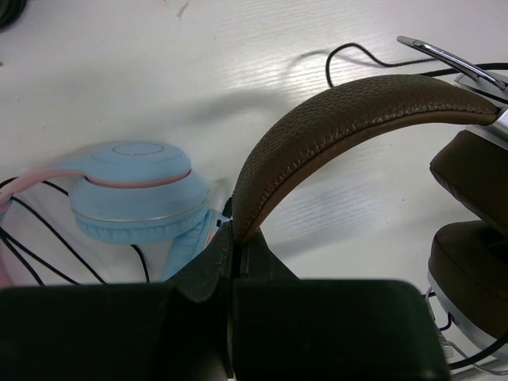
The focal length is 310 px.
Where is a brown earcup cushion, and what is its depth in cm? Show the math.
Position in the image: (468, 267)
Opposite edges: (468, 221), (468, 318)
Size in pixels = 318 - 221 = 97 px
Real size ~ 4.8 cm
Distance from the camera = focal length * real size / size in pixels = 310 * 4.8 / 97 = 15.3 cm
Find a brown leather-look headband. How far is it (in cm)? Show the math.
Position in the image: (355, 111)
Opposite edges: (234, 191), (452, 85)
Size in pixels = sqrt((452 - 234)**2 + (191 - 85)**2) = 242 px
Real size ~ 8.4 cm
Distance from the camera = focal length * real size / size in pixels = 310 * 8.4 / 242 = 10.8 cm
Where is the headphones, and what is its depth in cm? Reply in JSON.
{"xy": [138, 194], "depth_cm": 18.5}
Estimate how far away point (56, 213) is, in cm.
24.7
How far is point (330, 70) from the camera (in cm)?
25.8
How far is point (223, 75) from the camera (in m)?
0.243
